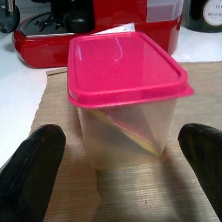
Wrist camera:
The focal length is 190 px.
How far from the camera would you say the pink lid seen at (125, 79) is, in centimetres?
About 10.0 centimetres
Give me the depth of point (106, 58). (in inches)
About 4.9 inches
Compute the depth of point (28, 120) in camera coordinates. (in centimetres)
About 17.7 centimetres
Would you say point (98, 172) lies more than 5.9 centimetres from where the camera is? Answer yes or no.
Yes
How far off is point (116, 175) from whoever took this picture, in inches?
About 4.8 inches
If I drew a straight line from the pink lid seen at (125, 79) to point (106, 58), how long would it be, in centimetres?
About 3.3 centimetres
